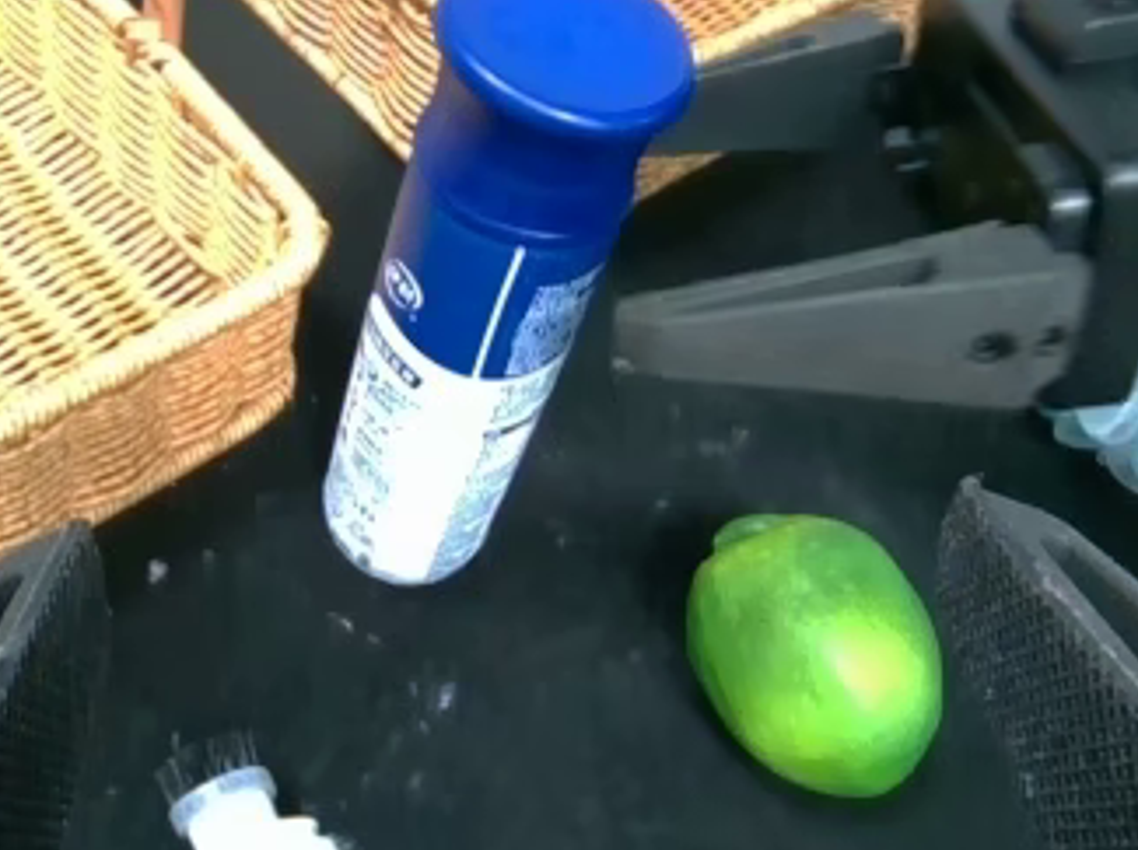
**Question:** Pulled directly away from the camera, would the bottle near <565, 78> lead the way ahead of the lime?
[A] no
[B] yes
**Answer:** A

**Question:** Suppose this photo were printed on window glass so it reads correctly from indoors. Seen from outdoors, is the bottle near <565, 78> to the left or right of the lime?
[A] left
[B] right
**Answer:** B

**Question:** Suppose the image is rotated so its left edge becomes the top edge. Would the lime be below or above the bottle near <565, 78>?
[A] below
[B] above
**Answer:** A

